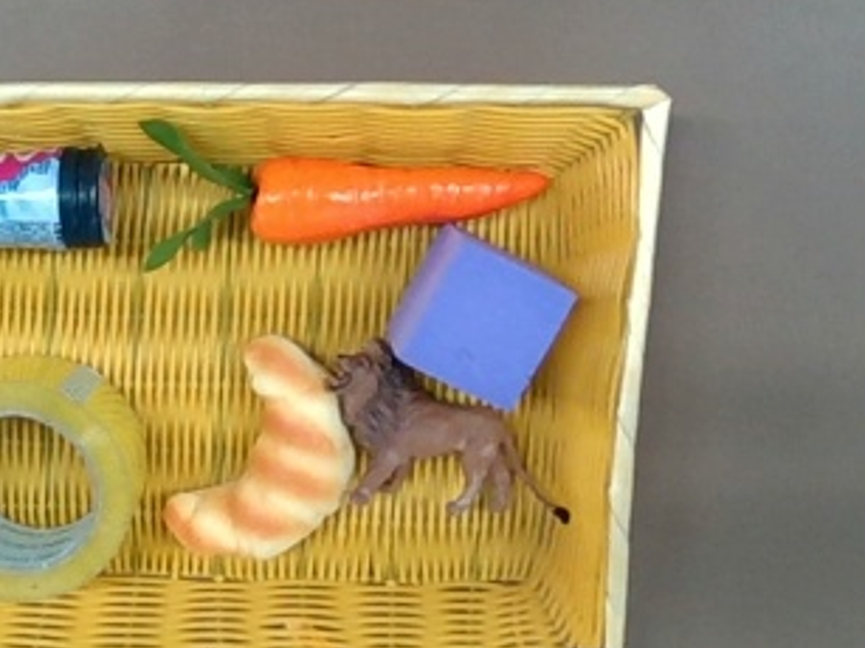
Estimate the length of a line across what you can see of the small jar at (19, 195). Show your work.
Physical size: about 4.2 cm
Endpoints: (18, 154), (21, 247)
Size in the image = sqrt((21 - 18)^2 + (247 - 154)^2) = 93 px
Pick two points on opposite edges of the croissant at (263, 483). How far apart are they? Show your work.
Physical size: about 10.2 cm
Endpoints: (228, 553), (322, 370)
Size in the image = sqrt((322 - 228)^2 + (553 - 370)^2) = 206 px
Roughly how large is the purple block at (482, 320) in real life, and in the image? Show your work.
Physical size: about 7.0 cm
Endpoints: (409, 284), (545, 352)
Size in the image = sqrt((545 - 409)^2 + (352 - 284)^2) = 152 px
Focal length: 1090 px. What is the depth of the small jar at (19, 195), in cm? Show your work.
Depth = focal length * physical size / size in the image = 1090 * 4.2 / 93 = 49.2 cm
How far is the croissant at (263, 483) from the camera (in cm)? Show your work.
Depth = focal length * physical size / size in the image = 1090 * 10.2 / 206 = 54.0 cm
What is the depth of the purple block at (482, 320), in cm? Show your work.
Depth = focal length * physical size / size in the image = 1090 * 7.0 / 152 = 50.2 cm
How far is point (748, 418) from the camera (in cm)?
55.5
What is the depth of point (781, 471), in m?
0.558
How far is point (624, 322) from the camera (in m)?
0.490
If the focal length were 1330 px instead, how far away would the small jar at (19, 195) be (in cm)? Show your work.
Depth = focal length * physical size / size in the image = 1330 * 4.2 / 93 = 60.1 cm
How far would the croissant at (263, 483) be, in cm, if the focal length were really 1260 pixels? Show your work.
Depth = focal length * physical size / size in the image = 1260 * 10.2 / 206 = 62.4 cm
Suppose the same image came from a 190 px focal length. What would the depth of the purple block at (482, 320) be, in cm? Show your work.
Depth = focal length * physical size / size in the image = 190 * 7.0 / 152 = 8.8 cm
